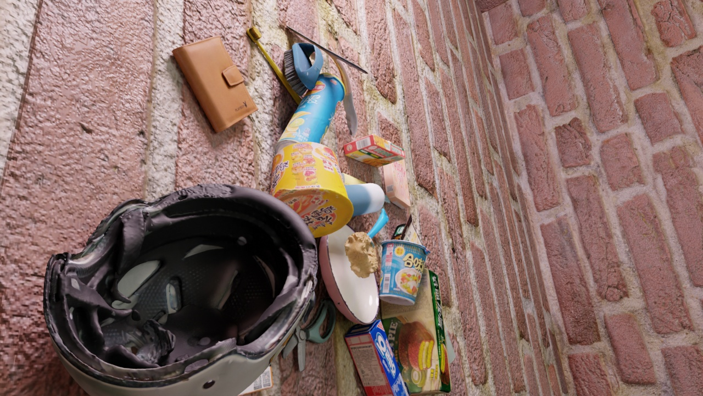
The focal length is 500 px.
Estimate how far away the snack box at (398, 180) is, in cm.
127.0
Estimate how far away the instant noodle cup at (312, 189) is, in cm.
81.2
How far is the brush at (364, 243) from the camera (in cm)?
96.7
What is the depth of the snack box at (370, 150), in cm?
114.1
